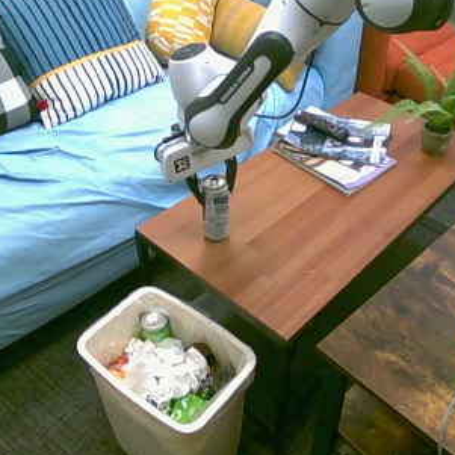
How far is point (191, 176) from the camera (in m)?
1.199
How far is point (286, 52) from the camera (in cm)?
88.1
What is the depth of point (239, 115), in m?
0.959
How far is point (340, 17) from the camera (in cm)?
86.4
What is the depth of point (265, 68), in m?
0.902
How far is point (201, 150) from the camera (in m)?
1.175
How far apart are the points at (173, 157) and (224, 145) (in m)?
0.177
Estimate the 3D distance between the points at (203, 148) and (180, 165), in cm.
5.5
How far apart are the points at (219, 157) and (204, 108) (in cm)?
24.6
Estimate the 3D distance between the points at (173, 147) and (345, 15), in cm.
43.7
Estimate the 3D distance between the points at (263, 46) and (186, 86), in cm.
22.5
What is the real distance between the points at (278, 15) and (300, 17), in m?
0.033
